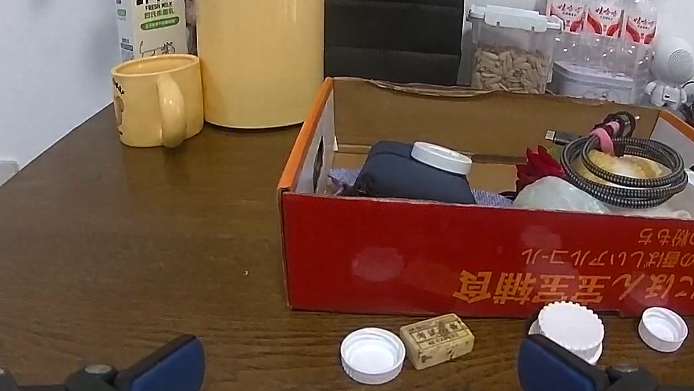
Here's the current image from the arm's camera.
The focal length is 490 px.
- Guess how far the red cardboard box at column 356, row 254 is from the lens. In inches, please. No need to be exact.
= 9
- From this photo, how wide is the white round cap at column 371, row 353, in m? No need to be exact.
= 0.03
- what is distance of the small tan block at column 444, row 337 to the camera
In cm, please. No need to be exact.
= 23
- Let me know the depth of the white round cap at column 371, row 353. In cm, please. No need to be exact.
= 22
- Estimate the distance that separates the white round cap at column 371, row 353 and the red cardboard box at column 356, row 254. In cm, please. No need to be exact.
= 5
